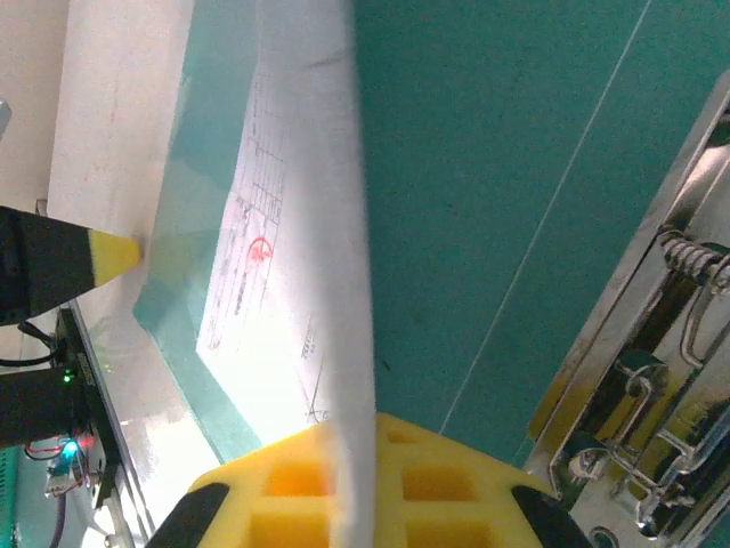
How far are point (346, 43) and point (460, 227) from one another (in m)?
0.083

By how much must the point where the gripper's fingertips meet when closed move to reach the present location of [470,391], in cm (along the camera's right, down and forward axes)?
(2.7, -0.2, 2.6)

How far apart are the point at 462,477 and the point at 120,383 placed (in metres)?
0.346

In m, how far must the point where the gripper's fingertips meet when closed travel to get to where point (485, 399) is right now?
0.038

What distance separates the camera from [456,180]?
122 millimetres

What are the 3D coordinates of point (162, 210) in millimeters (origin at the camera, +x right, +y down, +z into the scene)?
(-125, -40, 279)

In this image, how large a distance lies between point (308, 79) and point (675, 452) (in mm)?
162

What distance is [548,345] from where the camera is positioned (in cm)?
10.5

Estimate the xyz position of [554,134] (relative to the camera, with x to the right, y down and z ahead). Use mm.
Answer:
(44, -32, 103)

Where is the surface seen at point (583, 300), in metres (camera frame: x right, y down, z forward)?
(0.049, 0.006, 0.099)

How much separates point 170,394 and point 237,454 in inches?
3.32

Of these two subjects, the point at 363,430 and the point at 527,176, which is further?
the point at 527,176

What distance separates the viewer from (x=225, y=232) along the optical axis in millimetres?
219

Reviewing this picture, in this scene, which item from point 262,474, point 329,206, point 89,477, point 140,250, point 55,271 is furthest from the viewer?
point 89,477

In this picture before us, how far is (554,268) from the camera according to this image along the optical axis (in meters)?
0.103

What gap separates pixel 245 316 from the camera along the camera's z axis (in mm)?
206

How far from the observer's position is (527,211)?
0.108m

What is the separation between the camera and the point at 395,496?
6.1 cm

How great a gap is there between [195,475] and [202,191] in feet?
0.513

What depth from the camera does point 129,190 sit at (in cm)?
32.5

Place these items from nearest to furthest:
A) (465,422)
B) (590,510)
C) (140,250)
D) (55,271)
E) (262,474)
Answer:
(262,474) → (590,510) → (465,422) → (55,271) → (140,250)

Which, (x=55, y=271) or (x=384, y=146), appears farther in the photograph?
(x=55, y=271)

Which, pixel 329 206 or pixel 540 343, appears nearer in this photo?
pixel 540 343

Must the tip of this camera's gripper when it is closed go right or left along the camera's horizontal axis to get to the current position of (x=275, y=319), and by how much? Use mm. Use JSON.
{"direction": "left", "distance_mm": 38}

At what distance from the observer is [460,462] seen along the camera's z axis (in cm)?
7.0

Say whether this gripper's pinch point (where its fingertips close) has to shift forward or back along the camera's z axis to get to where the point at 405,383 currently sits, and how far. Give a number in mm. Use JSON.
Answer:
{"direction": "forward", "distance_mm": 42}

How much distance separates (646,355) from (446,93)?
8.3cm
